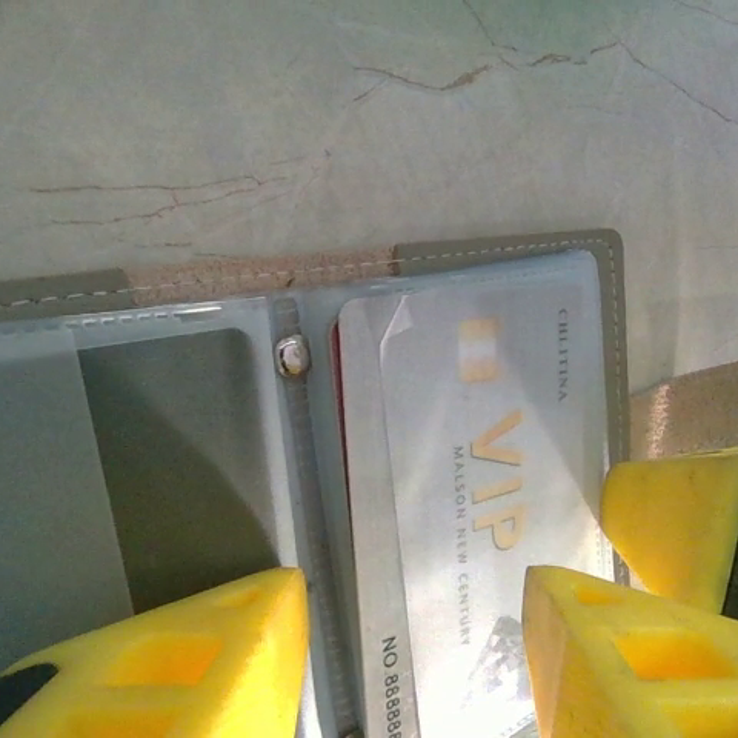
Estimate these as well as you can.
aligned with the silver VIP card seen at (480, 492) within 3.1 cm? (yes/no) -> yes
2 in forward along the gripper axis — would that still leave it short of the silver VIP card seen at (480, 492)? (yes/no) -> no
